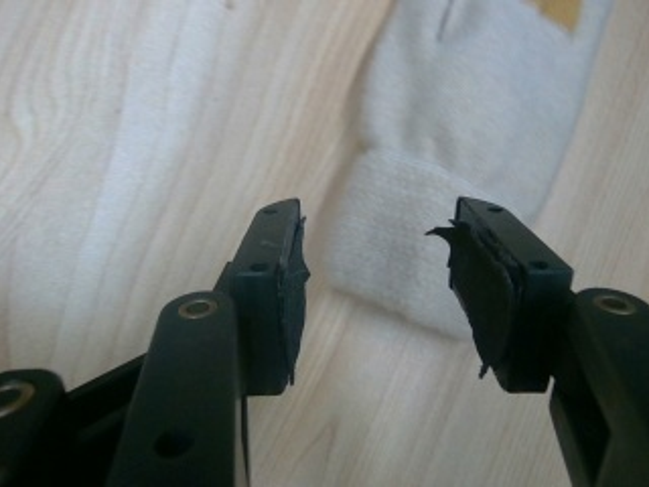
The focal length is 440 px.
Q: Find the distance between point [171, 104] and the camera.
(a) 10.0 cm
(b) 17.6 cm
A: b
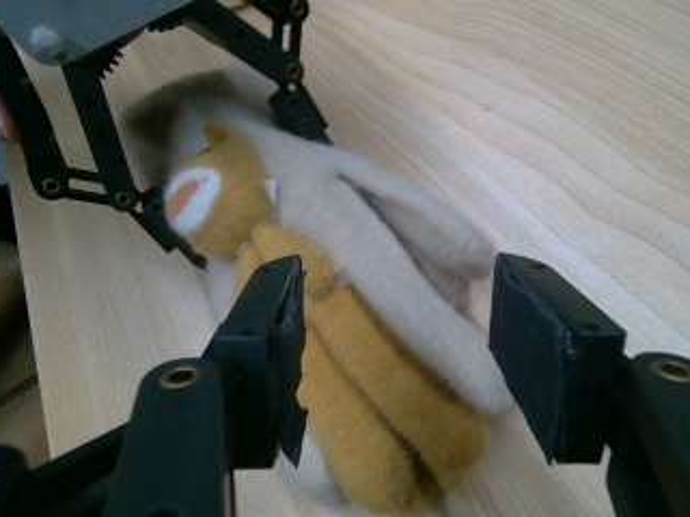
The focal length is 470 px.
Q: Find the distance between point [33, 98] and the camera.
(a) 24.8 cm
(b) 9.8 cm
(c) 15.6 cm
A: c
